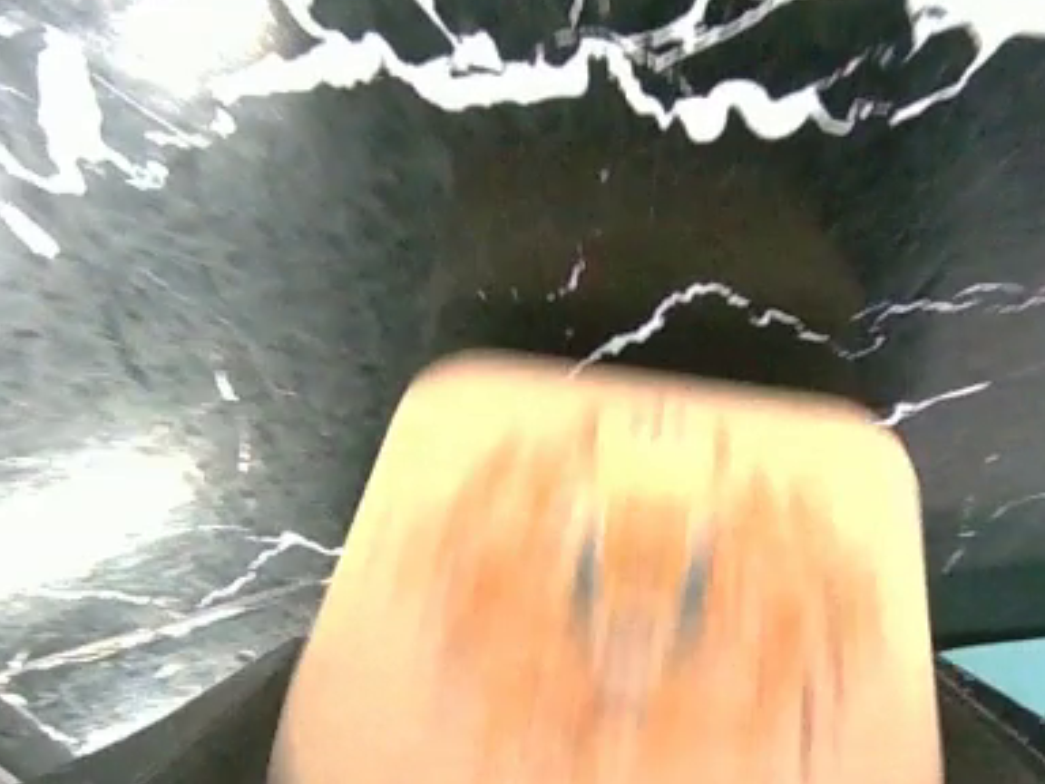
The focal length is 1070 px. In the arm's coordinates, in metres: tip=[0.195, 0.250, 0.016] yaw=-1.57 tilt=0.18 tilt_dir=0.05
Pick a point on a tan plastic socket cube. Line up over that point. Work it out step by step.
Tan plastic socket cube: pixel (608, 771)
Spot straight below the gripper: (603, 611)
Offset right in the image: about 0.001 m
Offset up in the image: about 0.030 m (as if seen from straight overhead; perspective puts the point's pixel below the landing spot)
Image right, in the arm's axes = (cos(yaw), sin(yaw)) = (cos(-1.57), sin(-1.57)) = (0.001, -1.000)
Image up, in the arm's axes = (-sin(yaw), cos(yaw)) = (1.000, 0.001)
Move = offset right * image right + offset up * image up = 0.001 * (0.001, -1.000) + 0.030 * (1.000, 0.001) = (0.030, -0.001) m
Target = tip + move = (0.195, 0.250) + (0.030, -0.001) = (0.225, 0.249) m
Distance to move = sqrt(0.030^2 + (-0.001)^2) = 0.030 m
Lined up already (within 0.02 m)? 0.030 >= 0.02, so no
